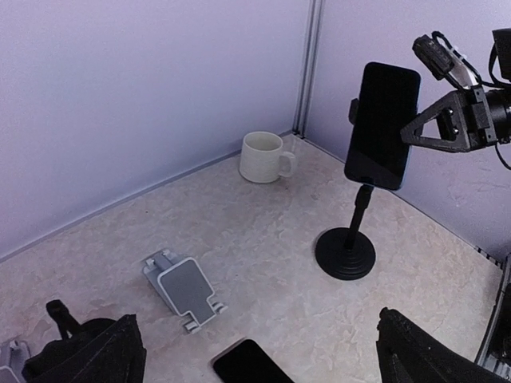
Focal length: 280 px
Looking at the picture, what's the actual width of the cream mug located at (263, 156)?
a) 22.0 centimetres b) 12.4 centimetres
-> b) 12.4 centimetres
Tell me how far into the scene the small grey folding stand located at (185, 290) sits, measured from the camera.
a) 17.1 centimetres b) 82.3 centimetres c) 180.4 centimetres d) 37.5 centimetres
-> d) 37.5 centimetres
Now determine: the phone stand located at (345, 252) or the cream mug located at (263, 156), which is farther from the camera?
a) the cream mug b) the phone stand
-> a) the cream mug
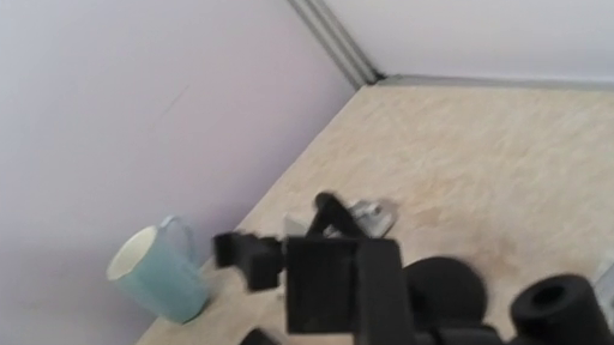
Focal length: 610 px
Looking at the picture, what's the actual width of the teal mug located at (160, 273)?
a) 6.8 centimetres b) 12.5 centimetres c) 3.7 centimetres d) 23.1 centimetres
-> b) 12.5 centimetres
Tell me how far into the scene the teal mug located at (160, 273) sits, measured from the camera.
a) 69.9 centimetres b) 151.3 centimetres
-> a) 69.9 centimetres
